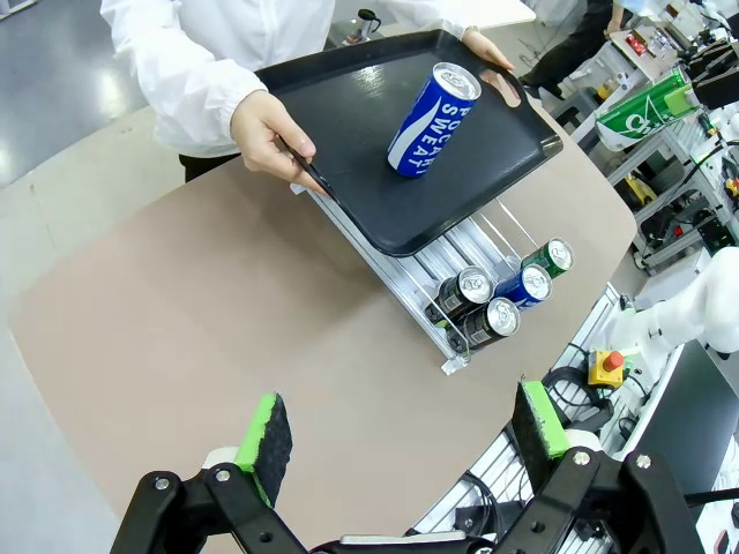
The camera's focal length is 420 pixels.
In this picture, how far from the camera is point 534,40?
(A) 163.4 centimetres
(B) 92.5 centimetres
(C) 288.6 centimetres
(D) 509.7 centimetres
(C)
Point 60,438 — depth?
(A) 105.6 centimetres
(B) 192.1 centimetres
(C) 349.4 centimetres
(A)
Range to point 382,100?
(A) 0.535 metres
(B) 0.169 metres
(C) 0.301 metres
(A)
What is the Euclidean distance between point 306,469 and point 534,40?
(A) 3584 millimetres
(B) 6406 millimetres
(A)
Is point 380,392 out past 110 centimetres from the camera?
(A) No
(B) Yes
(A)
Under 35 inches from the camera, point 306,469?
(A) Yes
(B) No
(A)
